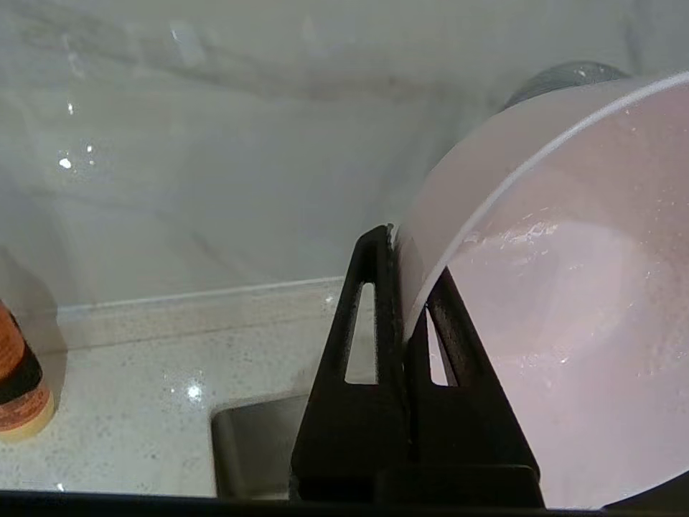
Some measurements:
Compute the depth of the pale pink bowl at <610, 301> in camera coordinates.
About 164 mm
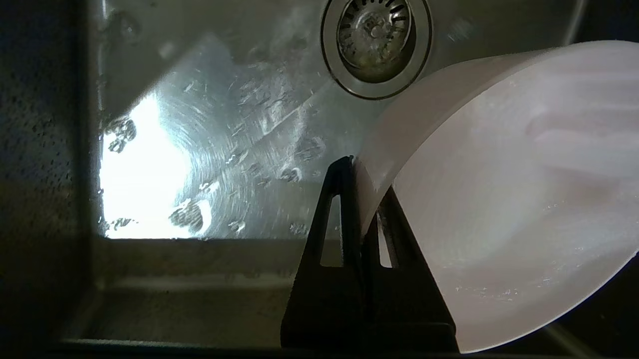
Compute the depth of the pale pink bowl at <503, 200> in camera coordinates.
About 162 mm
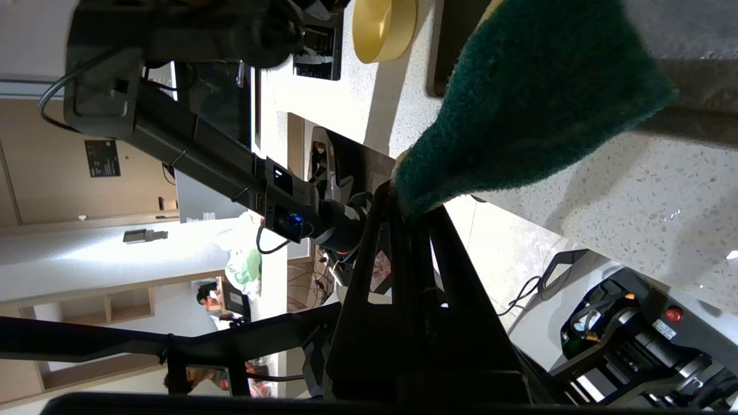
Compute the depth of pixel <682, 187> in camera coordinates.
About 248 mm
